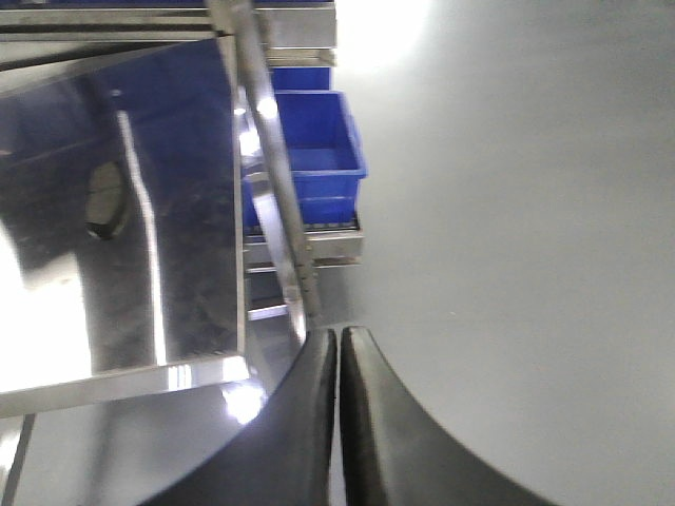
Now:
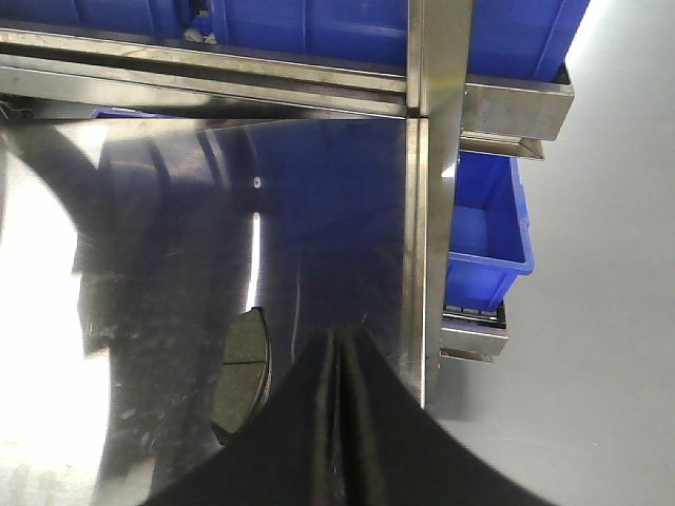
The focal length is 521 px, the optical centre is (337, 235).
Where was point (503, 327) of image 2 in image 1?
[358, 229]
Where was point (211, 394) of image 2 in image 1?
[87, 215]
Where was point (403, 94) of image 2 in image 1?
[211, 24]
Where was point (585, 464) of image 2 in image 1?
[443, 324]
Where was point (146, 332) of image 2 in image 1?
[29, 195]
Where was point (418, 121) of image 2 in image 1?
[225, 38]
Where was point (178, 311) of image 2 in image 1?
[52, 179]
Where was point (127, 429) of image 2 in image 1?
[26, 246]
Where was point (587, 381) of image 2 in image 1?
[437, 265]
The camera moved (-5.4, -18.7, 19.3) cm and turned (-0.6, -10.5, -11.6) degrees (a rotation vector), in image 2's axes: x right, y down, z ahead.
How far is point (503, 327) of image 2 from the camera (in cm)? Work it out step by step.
Match in image 1: (358, 229)
Lens distortion: small
With the camera's turn undone = (358, 229) rotated by (0.6, 10.5, 11.6) degrees = (456, 238)
Disparity in y = 238 - 327 = -89 px
Pixels from centre = 238 - 235 = 3 px
Depth = (focal length * move down - pixels from centre * move ahead) / disparity = (521 * (-18.7) - 3 * 19.3) / (-89) = (-9742.7 - 57.9) / (-89) = -9800.6 / (-89) = 110.1 cm
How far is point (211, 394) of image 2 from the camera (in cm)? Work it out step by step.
Match in image 1: (87, 215)
Lens distortion: small
With the camera's turn undone = (87, 215) rotated by (0.6, 10.5, 11.6) degrees = (204, 174)
Disparity in y = 174 - 394 = -220 px
Pixels from centre = 174 - 235 = -61 px
Depth = (focal length * move down - pixels from centre * move ahead) / disparity = (521 * (-18.7) - (-61) * 19.3) / (-220) = (-9742.7 - (-1177.3)) / (-220) = -8565.4 / (-220) = 38.9 cm
